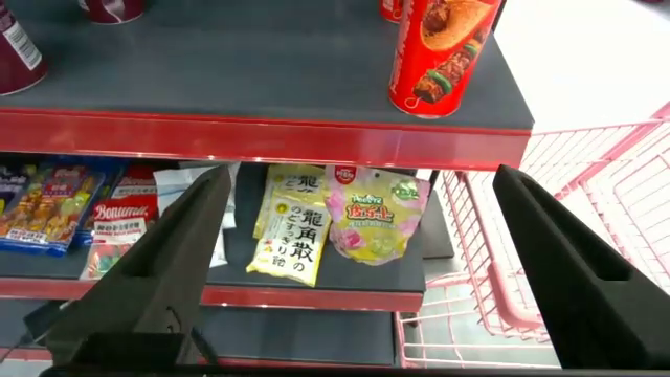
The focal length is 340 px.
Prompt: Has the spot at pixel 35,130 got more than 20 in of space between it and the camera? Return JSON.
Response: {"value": false}

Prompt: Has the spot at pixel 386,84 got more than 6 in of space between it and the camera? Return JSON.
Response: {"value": true}

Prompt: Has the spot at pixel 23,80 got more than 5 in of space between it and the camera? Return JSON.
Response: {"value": true}

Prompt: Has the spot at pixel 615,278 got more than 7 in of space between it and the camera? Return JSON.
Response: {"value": false}

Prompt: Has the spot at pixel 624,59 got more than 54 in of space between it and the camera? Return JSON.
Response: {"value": true}

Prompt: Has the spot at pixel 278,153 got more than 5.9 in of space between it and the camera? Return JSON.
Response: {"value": true}

